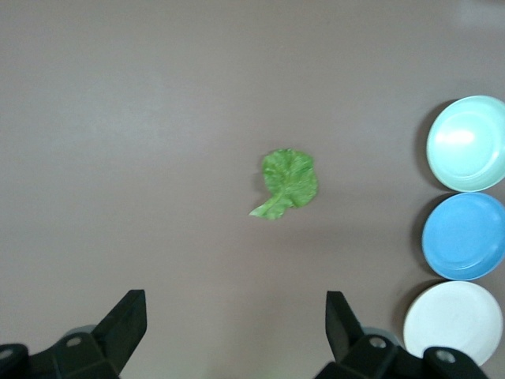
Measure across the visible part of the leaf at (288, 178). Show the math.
Actual size ≈ 14.3 cm
Opposite edges: (279, 217), (296, 150)
Size in pixels = √((296 - 279)² + (217 - 150)²) = 69 px
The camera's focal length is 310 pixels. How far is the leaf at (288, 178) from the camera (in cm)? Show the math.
Distance from the camera = focal length · actual size / size in pixels = 310 · 14.3 / 69 = 64.2 cm
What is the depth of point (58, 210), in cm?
62.7
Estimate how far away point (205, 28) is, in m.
0.597
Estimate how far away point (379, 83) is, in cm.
63.0
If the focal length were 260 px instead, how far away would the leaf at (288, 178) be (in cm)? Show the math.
Distance from the camera = focal length · actual size / size in pixels = 260 · 14.3 / 69 = 53.9 cm
